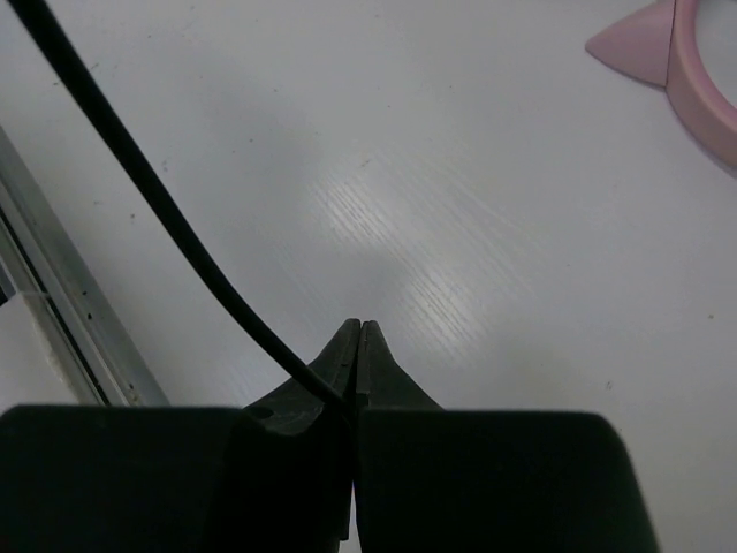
The point at (12, 288) has a depth from the camera of 308 millimeters.
The depth of the point at (691, 96) is 232 millimeters.
Depth comparison of the point at (682, 489) and the point at (60, 376): the farther is the point at (60, 376).
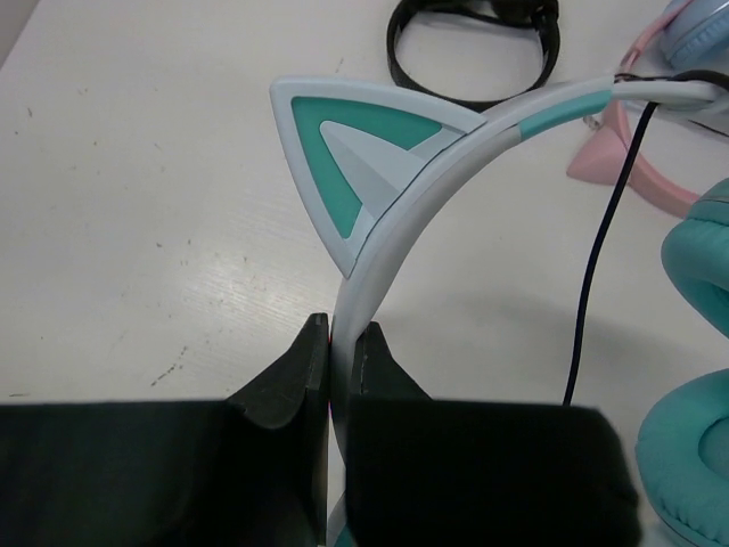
The point at (218, 321) has a depth from the camera of 362 millimeters.
The depth of the point at (245, 26) is 419 millimeters.
Depth comparison of the point at (717, 352) and the point at (51, 509): the farther is the point at (717, 352).
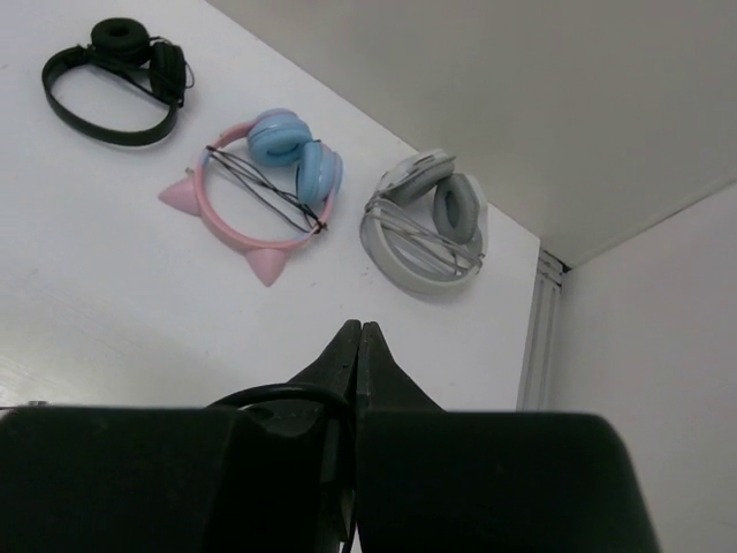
The point at (570, 95) has a depth from the camera of 653 millimeters.
The depth of the point at (431, 288) is 652 millimeters.
Depth comparison of the point at (143, 36) and the point at (129, 341): the farther is the point at (143, 36).
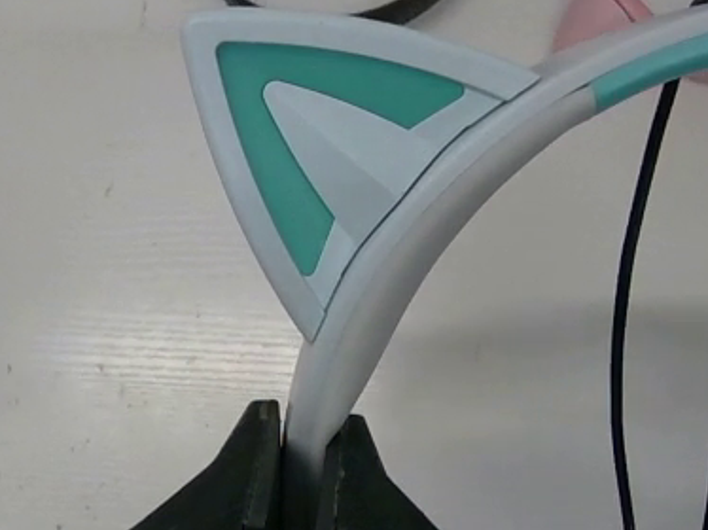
The point at (141, 489) has a depth from the camera of 376 millimeters.
The depth of the point at (86, 512) is 375 millimeters.
Depth comparison of the point at (496, 356) and the point at (347, 284): the farther is the point at (496, 356).
